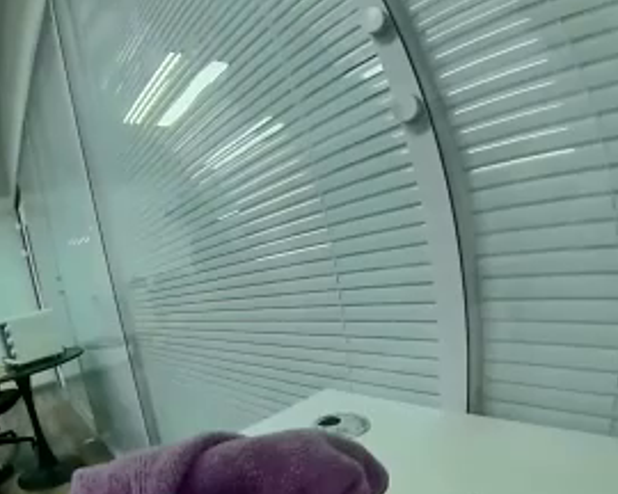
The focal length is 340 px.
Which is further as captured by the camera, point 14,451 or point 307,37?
point 14,451

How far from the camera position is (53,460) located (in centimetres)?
137.7

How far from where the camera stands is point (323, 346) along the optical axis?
1.758 ft

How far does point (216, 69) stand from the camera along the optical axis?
2.016ft

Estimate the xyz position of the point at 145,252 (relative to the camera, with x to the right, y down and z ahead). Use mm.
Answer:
(-448, 2, 911)

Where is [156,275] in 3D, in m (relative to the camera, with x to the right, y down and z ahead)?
(-0.402, 0.068, 0.882)

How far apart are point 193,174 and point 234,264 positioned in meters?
0.214

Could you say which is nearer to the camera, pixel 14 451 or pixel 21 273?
pixel 14 451

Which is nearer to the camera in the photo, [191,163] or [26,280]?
[191,163]

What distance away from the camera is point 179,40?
67.0 cm

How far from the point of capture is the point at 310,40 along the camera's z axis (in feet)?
1.588

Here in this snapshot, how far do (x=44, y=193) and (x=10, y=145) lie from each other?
4.957 feet

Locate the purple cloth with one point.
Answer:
[248, 476]

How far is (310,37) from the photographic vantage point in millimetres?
484

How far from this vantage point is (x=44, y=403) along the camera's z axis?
2460mm

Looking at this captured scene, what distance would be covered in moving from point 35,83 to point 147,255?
1585 millimetres

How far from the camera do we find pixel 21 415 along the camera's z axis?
2.011 metres

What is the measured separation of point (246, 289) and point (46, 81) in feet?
5.348
